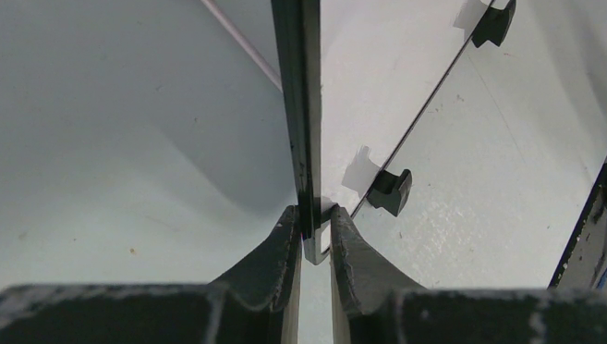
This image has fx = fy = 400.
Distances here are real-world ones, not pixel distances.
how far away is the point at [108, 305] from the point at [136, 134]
About 14.8 cm.
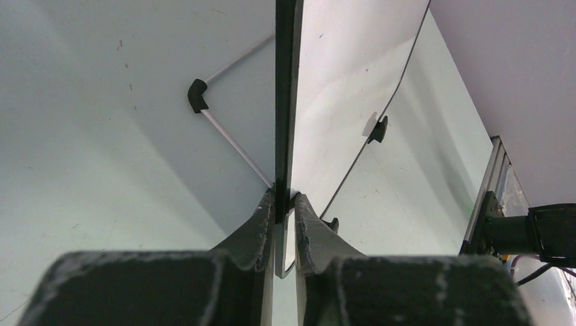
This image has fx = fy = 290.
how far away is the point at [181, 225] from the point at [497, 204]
About 61.3 cm.
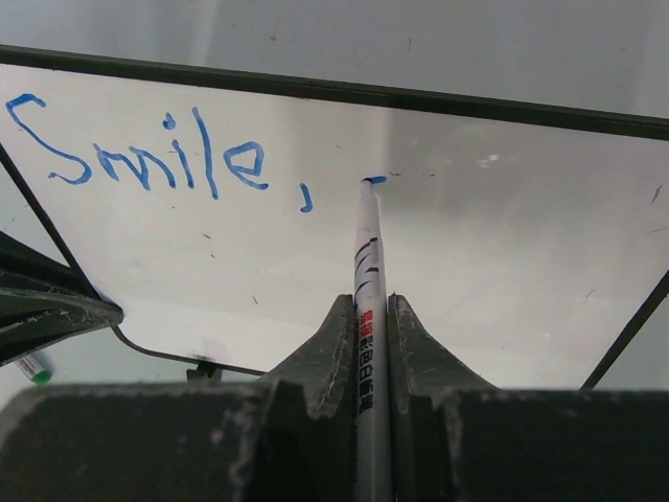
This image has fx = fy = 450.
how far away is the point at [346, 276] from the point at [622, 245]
About 12.0 cm.
